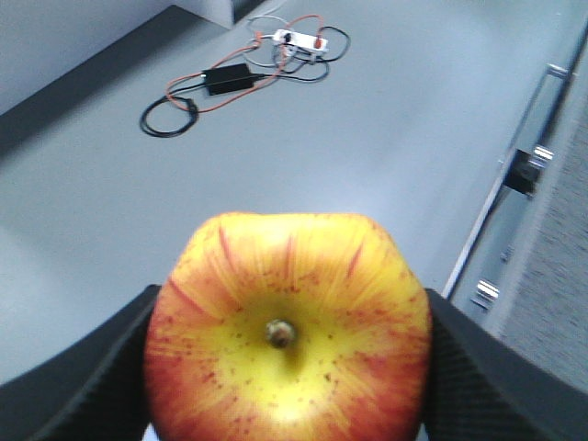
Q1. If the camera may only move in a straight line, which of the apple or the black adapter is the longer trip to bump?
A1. The black adapter

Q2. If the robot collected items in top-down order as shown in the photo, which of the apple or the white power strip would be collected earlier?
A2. The white power strip

